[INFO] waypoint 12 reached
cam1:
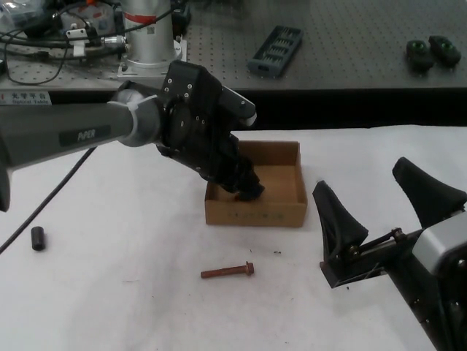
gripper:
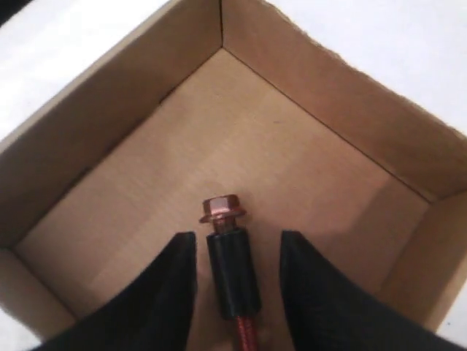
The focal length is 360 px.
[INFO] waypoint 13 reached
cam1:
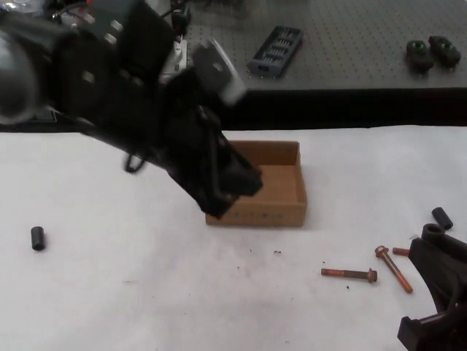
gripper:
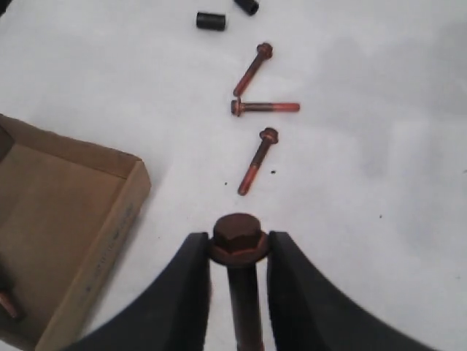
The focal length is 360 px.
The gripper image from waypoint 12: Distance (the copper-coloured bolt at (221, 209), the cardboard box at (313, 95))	0.078 metres.
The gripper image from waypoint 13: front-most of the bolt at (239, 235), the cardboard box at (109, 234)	The bolt.
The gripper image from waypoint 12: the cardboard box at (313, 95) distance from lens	0.188 metres.
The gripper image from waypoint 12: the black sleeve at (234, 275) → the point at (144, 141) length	0.090 metres.
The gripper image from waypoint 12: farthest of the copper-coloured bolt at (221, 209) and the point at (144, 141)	The point at (144, 141).
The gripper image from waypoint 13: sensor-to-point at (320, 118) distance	0.433 metres.
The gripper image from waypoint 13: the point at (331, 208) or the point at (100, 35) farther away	The point at (100, 35).
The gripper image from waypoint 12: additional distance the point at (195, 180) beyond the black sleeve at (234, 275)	0.042 metres.
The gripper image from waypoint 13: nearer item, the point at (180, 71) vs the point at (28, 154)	The point at (28, 154).
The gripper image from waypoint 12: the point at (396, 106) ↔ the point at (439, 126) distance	0.018 metres.
